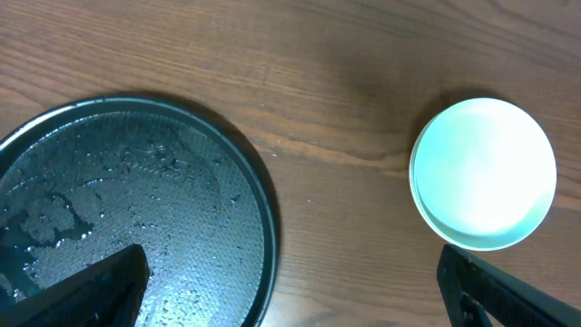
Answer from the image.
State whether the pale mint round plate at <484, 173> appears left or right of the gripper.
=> For the pale mint round plate at <484, 173>, it's right.
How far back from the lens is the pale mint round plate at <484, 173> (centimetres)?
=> 38.3 cm.
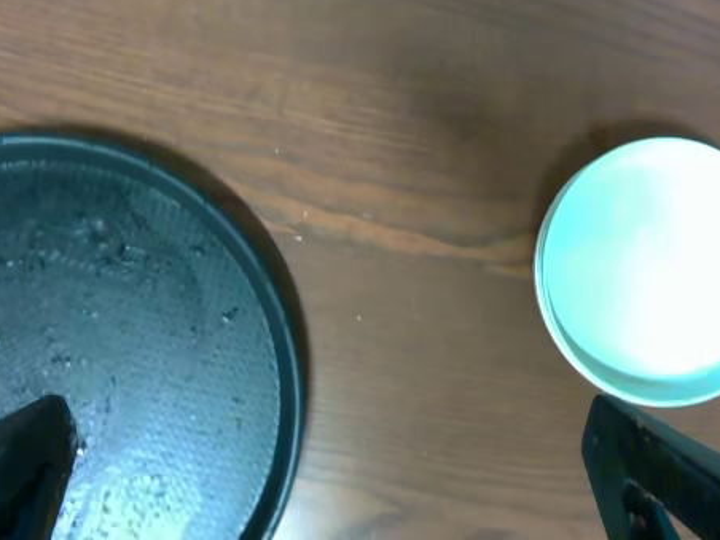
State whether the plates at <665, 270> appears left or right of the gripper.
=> For the plates at <665, 270>, it's right.
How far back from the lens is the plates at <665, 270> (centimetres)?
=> 38.2 cm.
